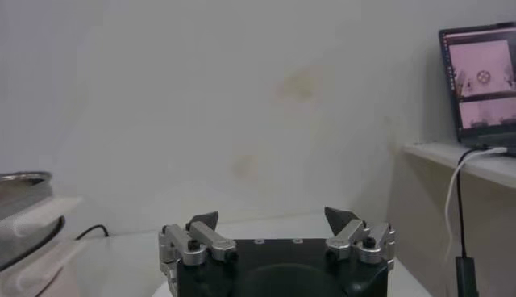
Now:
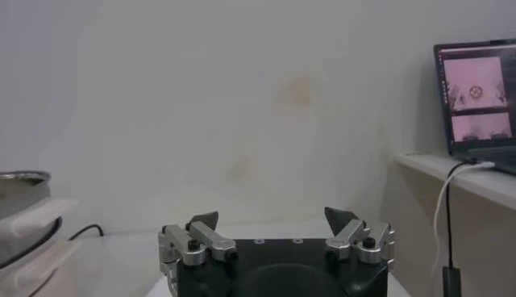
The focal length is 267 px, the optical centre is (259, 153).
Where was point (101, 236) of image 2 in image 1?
[107, 236]
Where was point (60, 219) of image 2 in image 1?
[62, 218]
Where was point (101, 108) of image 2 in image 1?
[101, 107]
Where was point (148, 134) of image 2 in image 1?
[150, 132]
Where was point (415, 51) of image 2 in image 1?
[419, 37]
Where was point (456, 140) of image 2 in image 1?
[465, 126]
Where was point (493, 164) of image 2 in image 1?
[505, 149]
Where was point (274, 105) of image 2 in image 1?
[276, 98]
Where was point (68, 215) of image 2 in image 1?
[70, 214]
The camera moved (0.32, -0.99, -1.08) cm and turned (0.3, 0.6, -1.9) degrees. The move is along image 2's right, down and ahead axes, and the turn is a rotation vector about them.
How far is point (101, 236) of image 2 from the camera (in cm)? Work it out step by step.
In image 1: (107, 236)
Lens distortion: small
Corrected for the turn = (107, 236) rotated by (-0.3, -0.6, 1.9) degrees = (100, 233)
Shift in y = 233 − 236 = -3 px, too small to triangulate
Estimated depth ≈ 66.3 cm
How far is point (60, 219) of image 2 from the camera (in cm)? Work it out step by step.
In image 1: (62, 218)
Lens distortion: small
Corrected for the turn = (62, 218) rotated by (-0.3, -0.6, 1.9) degrees = (55, 213)
Shift in y = 213 − 219 = -6 px, too small to triangulate
Estimated depth ≈ 38.7 cm
